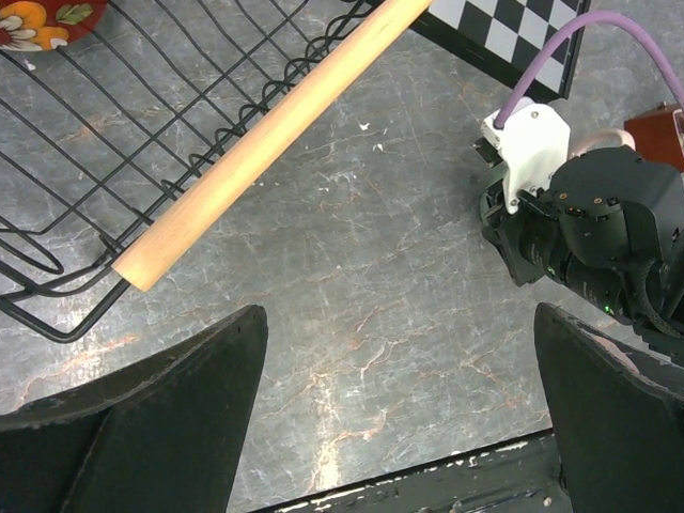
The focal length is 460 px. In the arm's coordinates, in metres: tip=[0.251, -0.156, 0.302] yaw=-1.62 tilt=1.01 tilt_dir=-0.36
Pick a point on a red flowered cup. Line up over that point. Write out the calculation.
Red flowered cup: pixel (21, 26)
Going straight down, the gripper lands at: (257, 296)
Gap right in the image ~ -0.157 m
Gap up in the image ~ 0.175 m
Image right, in the arm's axes = (cos(yaw), sin(yaw)) = (cos(-1.62), sin(-1.62)) = (-0.049, -0.999)
Image up, in the arm's axes = (-sin(yaw), cos(yaw)) = (0.999, -0.049)
Move = gap right * image right + gap up * image up = -0.157 * (-0.049, -0.999) + 0.175 * (0.999, -0.049) = (0.183, 0.148) m
New position = tip + move = (0.251, -0.156) + (0.183, 0.148) = (0.434, -0.008) m
Distance to move = sqrt(0.183**2 + 0.148**2) = 0.235 m
Lined up to begin with (within 0.02 m)? 0.235 >= 0.02, so no
